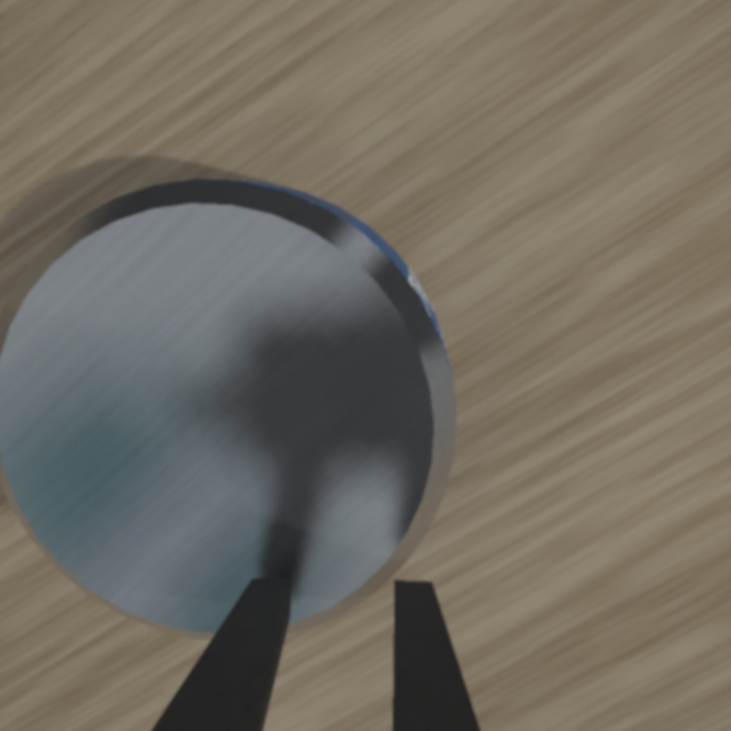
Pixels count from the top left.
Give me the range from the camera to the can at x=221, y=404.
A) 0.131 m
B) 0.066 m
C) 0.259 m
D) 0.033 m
A
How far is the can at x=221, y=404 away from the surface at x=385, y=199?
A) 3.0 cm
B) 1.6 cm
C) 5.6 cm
C
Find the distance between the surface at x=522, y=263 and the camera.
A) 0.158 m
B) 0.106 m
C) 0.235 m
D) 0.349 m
A
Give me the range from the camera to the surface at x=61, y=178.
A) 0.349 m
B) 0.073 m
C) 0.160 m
C
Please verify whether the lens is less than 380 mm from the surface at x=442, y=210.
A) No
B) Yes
B
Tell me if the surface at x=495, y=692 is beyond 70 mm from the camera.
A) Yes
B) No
A
